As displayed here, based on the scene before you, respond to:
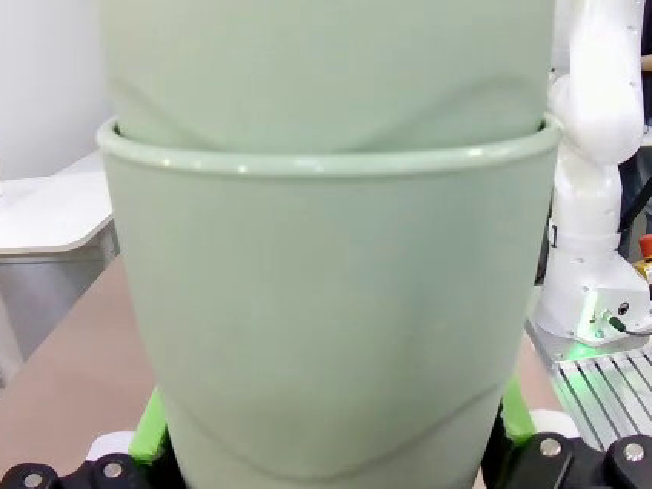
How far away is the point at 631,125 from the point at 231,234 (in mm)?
719

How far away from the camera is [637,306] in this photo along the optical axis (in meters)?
0.804

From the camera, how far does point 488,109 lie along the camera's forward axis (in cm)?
6.7

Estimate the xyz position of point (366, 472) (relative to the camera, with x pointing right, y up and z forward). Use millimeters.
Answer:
(7, -38, 88)

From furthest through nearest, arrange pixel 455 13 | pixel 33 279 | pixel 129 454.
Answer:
1. pixel 33 279
2. pixel 129 454
3. pixel 455 13

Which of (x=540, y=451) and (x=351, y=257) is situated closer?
(x=351, y=257)

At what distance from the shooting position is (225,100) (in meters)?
0.064

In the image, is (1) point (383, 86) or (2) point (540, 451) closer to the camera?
(1) point (383, 86)

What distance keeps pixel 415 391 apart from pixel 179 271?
3.9 cm

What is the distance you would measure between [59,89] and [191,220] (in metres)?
2.714

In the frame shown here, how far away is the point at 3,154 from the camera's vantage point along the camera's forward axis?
1923 mm

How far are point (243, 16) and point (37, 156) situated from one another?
8.167 feet

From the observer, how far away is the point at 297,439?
0.276ft

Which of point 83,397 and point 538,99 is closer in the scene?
point 538,99

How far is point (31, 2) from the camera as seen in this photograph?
6.805 ft

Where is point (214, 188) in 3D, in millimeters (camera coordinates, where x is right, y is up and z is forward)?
(-13, 7, 66)

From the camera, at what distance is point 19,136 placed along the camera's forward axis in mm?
2036

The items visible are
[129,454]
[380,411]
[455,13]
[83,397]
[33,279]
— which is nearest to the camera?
[455,13]

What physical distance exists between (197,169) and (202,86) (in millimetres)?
10

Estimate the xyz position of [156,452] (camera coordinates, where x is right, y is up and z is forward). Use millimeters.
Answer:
(-33, -43, 104)

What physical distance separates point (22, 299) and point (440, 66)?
2.322 metres

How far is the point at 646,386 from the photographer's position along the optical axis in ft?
2.270

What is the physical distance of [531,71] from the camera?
0.228 feet
